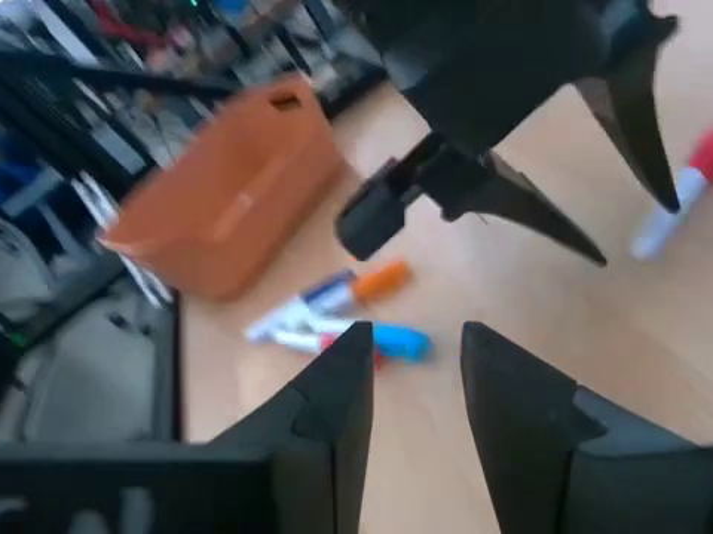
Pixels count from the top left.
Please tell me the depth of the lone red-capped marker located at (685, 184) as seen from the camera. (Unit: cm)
21.0 cm

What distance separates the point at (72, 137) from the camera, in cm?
46.4 cm

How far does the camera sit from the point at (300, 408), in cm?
6.8 cm

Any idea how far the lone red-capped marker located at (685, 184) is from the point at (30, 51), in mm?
505 mm

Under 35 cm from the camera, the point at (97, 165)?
nope

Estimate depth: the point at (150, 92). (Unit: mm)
481 mm

